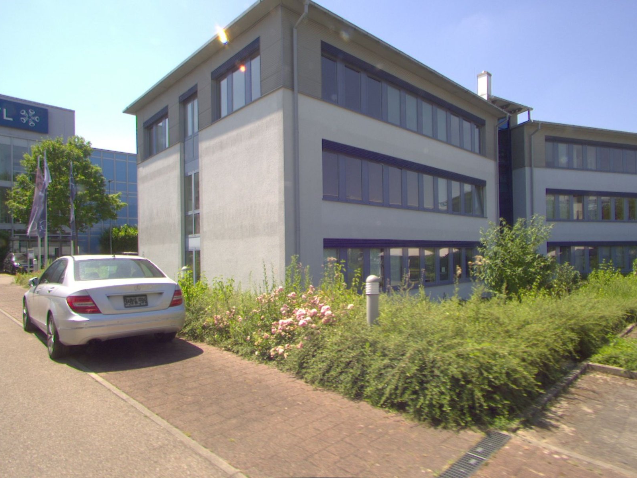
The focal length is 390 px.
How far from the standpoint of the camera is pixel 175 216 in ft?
59.5

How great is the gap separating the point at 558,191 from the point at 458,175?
974 centimetres

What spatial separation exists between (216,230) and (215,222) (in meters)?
0.29

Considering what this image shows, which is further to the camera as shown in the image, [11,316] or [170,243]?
[170,243]

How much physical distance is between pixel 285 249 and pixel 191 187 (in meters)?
8.15

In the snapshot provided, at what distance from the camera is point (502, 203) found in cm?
2506

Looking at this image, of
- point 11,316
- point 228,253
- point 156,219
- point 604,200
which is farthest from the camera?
point 604,200

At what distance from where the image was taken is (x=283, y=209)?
39.4 ft

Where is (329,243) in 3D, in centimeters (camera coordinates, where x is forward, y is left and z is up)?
(1316, -38, -15)

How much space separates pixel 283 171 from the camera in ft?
39.5

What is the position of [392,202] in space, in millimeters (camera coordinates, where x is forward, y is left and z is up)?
(16031, -3025, 1410)

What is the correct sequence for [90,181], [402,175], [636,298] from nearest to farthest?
[636,298]
[402,175]
[90,181]

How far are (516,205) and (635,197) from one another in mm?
9824

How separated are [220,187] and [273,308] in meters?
9.95

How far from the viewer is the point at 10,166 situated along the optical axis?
127 ft

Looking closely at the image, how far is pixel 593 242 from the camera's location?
25385 mm

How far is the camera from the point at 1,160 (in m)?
35.6

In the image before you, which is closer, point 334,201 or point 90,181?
point 334,201

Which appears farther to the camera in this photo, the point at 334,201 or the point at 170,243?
the point at 170,243

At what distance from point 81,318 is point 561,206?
89.9 feet

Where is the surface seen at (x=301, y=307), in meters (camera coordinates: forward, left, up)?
(6.47, 0.28, -1.10)

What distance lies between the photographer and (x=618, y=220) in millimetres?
26398

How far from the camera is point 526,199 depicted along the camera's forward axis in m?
23.8
